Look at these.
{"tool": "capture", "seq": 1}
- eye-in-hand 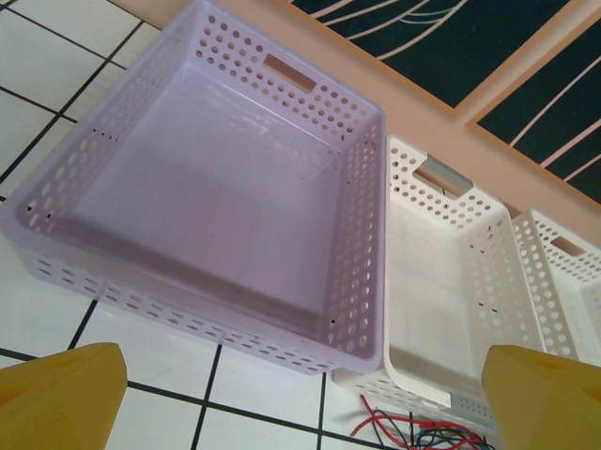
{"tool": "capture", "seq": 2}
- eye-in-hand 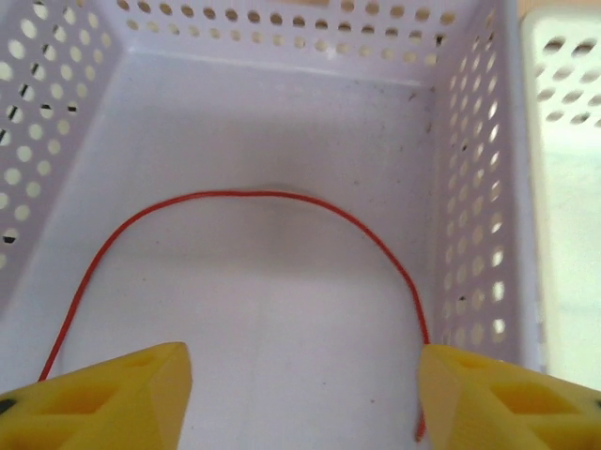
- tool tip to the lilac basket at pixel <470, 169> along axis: 114 millimeters
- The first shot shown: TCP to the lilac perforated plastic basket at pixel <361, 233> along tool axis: 259 millimeters
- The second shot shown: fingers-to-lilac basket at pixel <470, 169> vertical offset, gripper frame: up 15 millimeters
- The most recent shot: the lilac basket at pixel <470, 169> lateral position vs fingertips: right 85 millimeters
